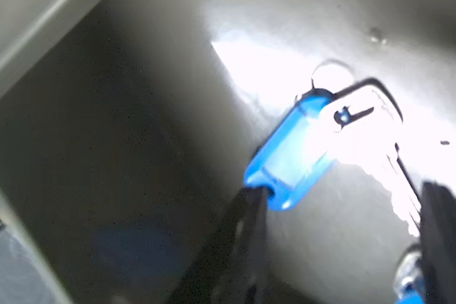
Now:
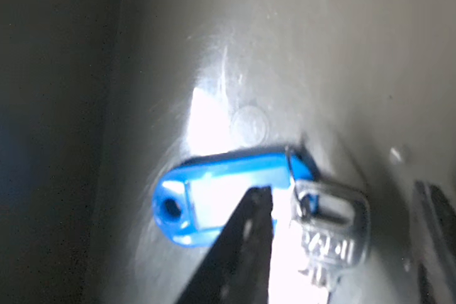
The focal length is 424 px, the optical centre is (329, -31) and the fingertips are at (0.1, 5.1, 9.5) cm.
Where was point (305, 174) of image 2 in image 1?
[324, 102]
